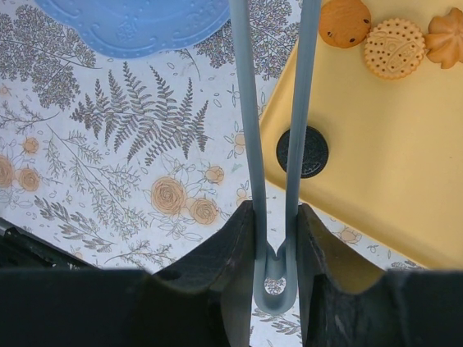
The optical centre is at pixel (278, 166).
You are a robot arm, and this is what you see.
from the fingertips to the orange pastry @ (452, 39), what's the x, y, z offset in mm? axes are x right, y down, z forward.
=> (136, -117, 123)
